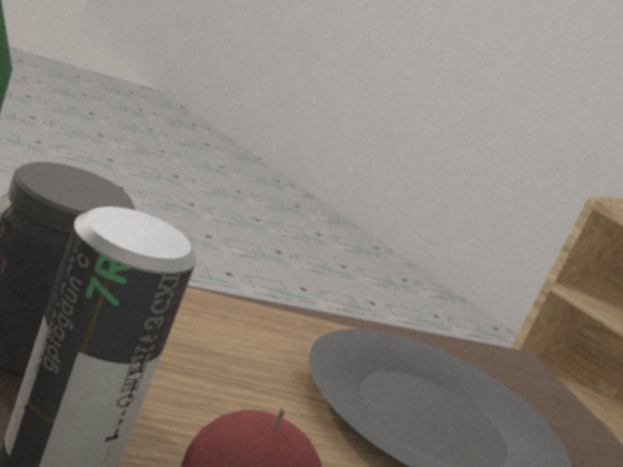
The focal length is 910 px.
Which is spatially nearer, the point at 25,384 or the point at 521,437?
the point at 25,384

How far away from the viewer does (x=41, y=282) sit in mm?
467

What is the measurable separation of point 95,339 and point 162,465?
12.7 cm

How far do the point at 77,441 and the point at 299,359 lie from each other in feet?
0.88

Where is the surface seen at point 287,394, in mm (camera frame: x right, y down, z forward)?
(-15, 103, 588)

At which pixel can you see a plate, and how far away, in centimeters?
(440, 415), 63.5 centimeters

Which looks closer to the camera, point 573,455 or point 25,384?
point 25,384

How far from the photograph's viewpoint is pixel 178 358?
57.6 centimetres

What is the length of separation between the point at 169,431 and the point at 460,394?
0.846 feet

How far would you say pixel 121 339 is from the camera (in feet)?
1.22

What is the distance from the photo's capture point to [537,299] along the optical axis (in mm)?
1805

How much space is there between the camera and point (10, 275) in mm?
468

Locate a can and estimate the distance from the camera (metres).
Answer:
[93,361], 0.373 metres

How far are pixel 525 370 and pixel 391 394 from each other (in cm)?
19.6

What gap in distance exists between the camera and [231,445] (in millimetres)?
408

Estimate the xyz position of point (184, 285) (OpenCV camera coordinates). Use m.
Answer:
(-0.053, 0.022, 0.381)

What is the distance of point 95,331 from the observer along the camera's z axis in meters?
0.37

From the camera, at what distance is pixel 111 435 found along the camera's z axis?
0.39 m
